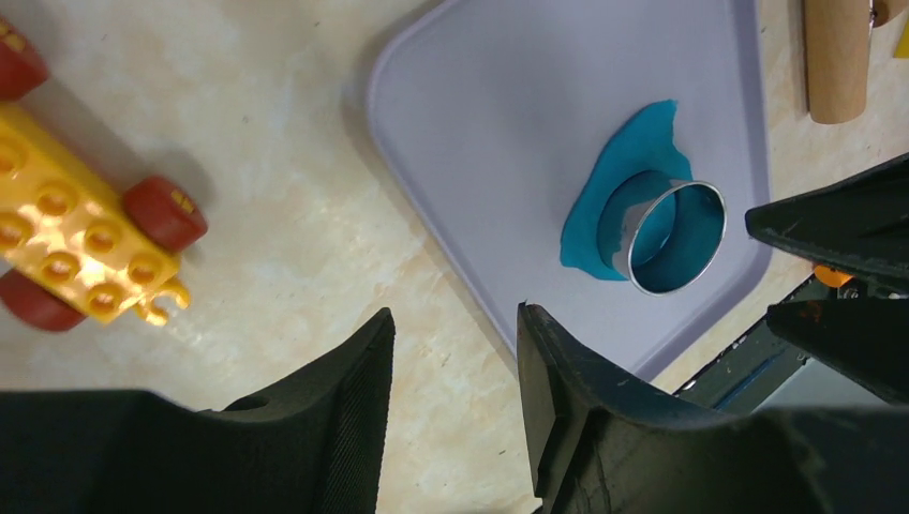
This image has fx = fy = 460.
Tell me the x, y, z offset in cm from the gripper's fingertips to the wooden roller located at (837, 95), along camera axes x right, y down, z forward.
(25.2, -12.8, 15.9)

